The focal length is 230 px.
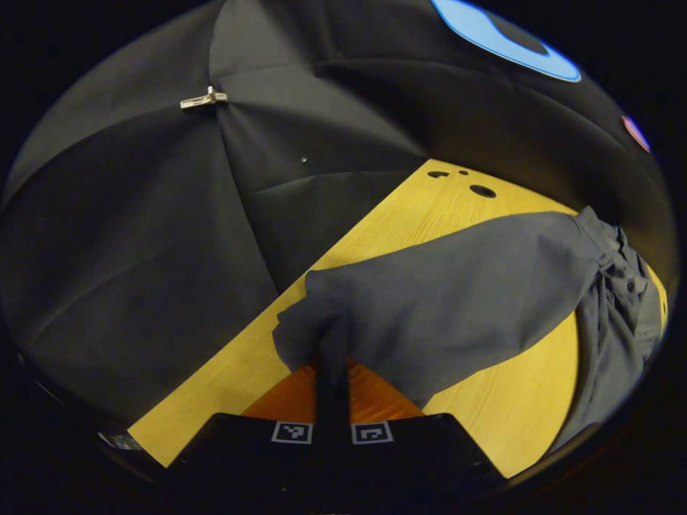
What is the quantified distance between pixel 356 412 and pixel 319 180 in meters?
0.555

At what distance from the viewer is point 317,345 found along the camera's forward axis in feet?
0.479

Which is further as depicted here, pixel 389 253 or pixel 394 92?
pixel 394 92

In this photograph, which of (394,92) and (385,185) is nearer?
(394,92)

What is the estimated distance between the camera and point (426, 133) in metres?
0.439

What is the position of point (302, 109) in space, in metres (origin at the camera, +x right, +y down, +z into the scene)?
(-0.086, -0.375, 0.404)

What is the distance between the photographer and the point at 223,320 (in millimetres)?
521

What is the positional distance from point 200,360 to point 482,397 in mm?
663

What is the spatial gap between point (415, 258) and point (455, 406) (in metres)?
0.154

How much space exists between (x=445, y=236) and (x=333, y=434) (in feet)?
0.800

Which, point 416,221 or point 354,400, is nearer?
point 354,400

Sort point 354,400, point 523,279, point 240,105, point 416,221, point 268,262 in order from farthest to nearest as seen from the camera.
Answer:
point 268,262, point 240,105, point 416,221, point 523,279, point 354,400

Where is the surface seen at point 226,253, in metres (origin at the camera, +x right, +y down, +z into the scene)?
(-0.265, -0.012, 0.475)

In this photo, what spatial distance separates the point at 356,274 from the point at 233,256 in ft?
1.297

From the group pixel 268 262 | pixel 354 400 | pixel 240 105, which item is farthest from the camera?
pixel 268 262

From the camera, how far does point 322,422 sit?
69 millimetres

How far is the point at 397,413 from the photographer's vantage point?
7.5 centimetres

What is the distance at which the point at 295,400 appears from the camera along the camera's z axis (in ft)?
0.281

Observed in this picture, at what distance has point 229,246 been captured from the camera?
47.4cm

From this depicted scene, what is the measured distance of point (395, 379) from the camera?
12.6 cm

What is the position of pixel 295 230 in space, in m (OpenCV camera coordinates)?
(-0.123, -0.078, 0.577)

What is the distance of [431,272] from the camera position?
0.660ft

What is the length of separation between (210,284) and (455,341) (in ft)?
1.675
